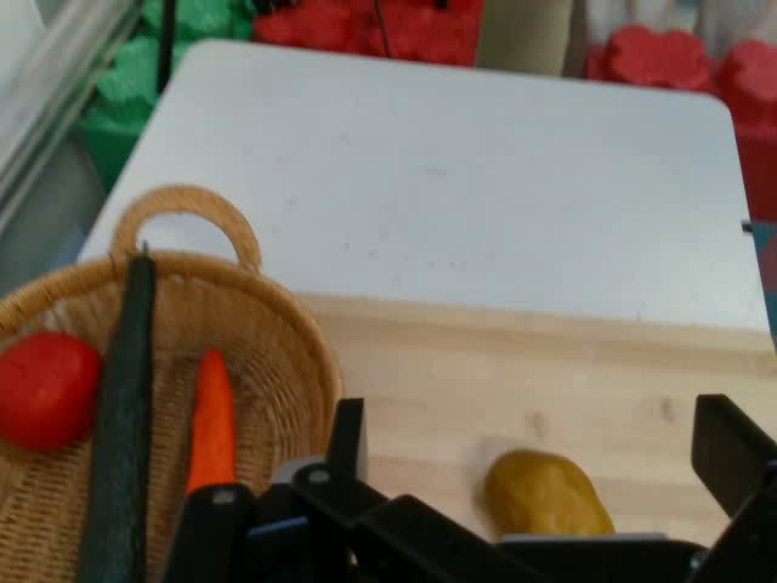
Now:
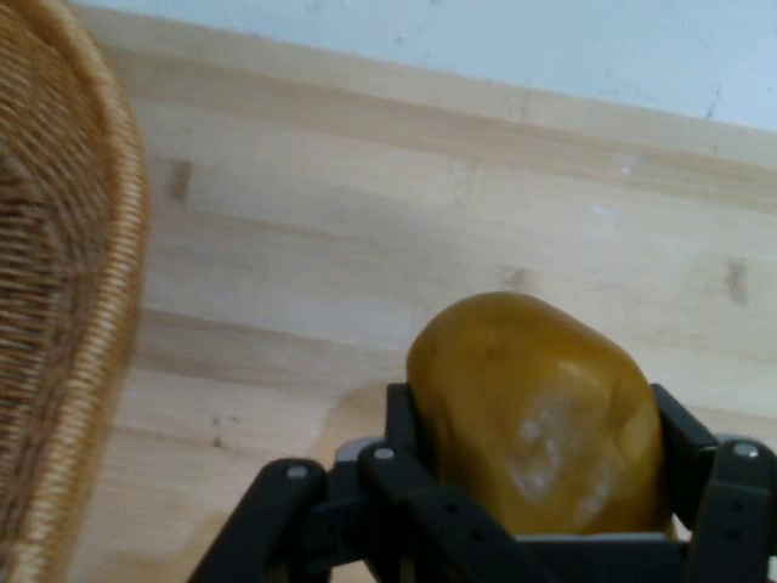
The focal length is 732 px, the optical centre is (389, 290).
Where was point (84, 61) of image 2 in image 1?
[306, 320]
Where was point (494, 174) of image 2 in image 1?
[514, 360]
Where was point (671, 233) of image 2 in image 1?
[624, 387]
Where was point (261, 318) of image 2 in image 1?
[391, 453]
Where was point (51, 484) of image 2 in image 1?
hidden
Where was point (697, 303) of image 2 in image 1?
[645, 426]
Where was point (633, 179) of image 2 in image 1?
[596, 357]
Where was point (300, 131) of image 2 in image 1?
[399, 346]
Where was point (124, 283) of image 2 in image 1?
hidden
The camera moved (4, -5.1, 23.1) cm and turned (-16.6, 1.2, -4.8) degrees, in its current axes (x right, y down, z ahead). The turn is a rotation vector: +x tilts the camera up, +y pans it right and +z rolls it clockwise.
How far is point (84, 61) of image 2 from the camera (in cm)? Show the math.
In image 1: (306, 320)
Lens distortion: small
With the camera's turn undone = (306, 320) rotated by (16.6, -1.2, 4.8) degrees = (294, 96)
Shift in x = 294 − 84 = 210 px
Pixels from centre = 294 − 389 = -95 px
Depth = (focal length × move right − pixels from centre × move ahead) ÷ shift = (732 × 4 − (-95) × 23.1) ÷ 210 = (2928 − (-2194.5)) ÷ 210 = 5122.5 ÷ 210 = 24.4 cm
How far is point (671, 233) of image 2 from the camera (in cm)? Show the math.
In image 1: (624, 387)
Lens distortion: small
With the camera's turn undone = (624, 387) rotated by (16.6, -1.2, 4.8) degrees = (607, 192)
Shift in x = 607 − 671 = -64 px
Pixels from centre = 607 − 389 = 218 px
Depth = (focal length × move right − pixels from centre × move ahead) ÷ shift = (732 × 4 − 218 × 23.1) ÷ (-64) = (2928 − 5035.8) ÷ (-64) = -2107.8 ÷ (-64) = 32.9 cm
